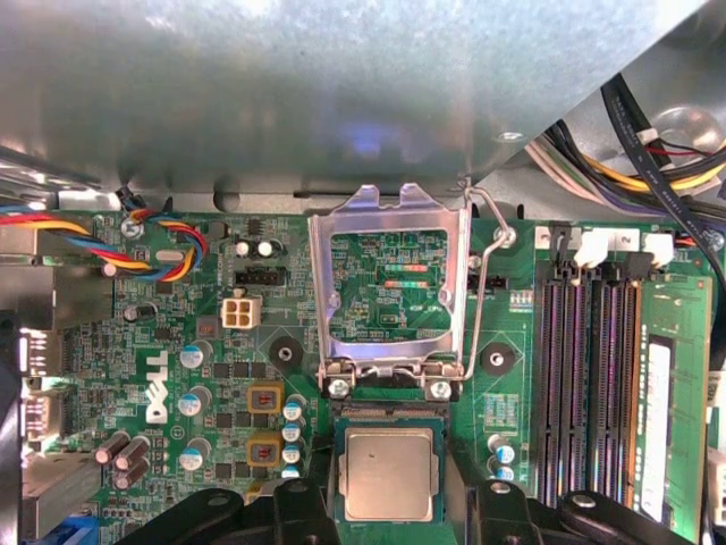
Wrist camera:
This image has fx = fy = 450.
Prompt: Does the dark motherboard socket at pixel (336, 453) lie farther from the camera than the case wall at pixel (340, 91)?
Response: Yes

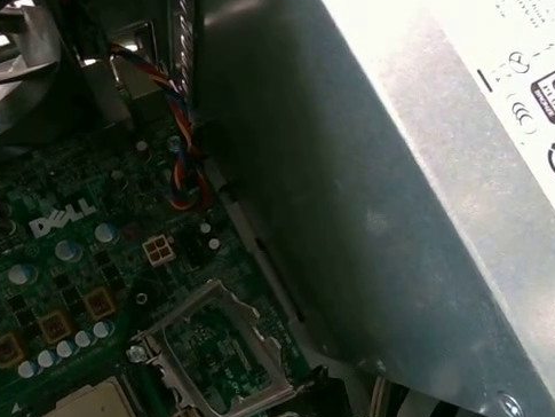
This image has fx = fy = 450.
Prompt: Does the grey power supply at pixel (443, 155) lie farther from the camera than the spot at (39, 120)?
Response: No

